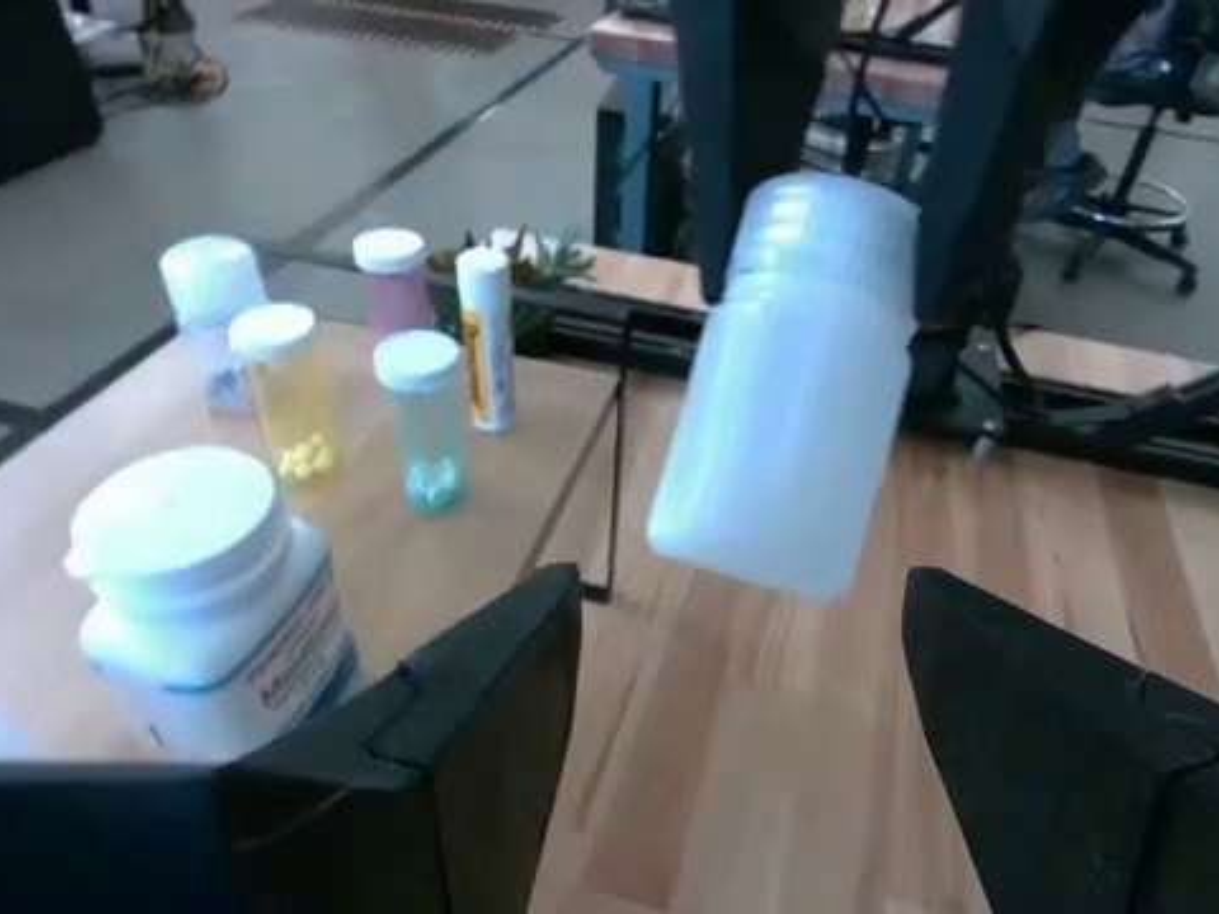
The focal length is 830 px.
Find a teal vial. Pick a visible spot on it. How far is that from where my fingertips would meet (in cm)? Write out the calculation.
Where the fingertips would meet: at (759, 607), depth: about 11.0 cm
Teal vial: at (427, 417), depth: about 27.1 cm
Ahead = object depth - fingertip depth = 27.1 - 11.0 = 16.1 cm
Right of the fingertips: about -9.4 cm
Down from the fingertips: about -3.4 cm
Straight-line distance = sqrt(ahead^2 + right^2 + down^2) = sqrt(16.1^2 + (-9.4)^2 + (-3.4)^2) = 19.0 cm
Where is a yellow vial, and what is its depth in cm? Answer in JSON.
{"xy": [283, 394], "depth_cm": 28.4}
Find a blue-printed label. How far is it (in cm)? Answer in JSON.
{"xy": [293, 676], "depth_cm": 19.4}
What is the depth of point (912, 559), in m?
0.504
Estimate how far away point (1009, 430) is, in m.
0.591
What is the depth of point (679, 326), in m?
0.662
